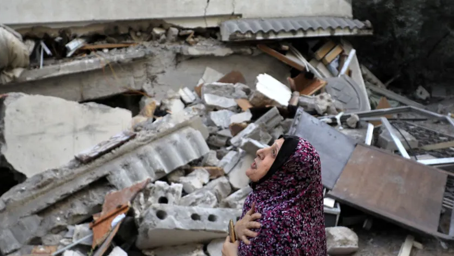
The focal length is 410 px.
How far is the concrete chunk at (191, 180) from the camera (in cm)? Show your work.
Opposite edges: (182, 187), (209, 173)
True size ≈ 35.6 cm
Apparent size = √((209 - 182)² + (187 - 173)²) = 30 px
Distance = focal length × true size / apparent size = 410 × 35.6 / 30 = 486.5 cm
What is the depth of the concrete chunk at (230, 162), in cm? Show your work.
Opposite edges: (242, 151), (223, 172)
True size ≈ 35.7 cm
Apparent size = √((242 - 223)² + (172 - 151)²) = 28 px
Distance = focal length × true size / apparent size = 410 × 35.7 / 28 = 522.8 cm
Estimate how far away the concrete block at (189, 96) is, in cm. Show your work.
Opposite edges: (180, 88), (193, 102)
True size ≈ 32.7 cm
Apparent size = √((193 - 180)² + (102 - 88)²) = 19 px
Distance = focal length × true size / apparent size = 410 × 32.7 / 19 = 705.6 cm
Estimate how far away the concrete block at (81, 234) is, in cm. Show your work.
Opposite edges: (85, 223), (85, 245)
True size ≈ 21.7 cm
Apparent size = 245 - 223 = 22 px
Distance = focal length × true size / apparent size = 410 × 21.7 / 22 = 404.4 cm
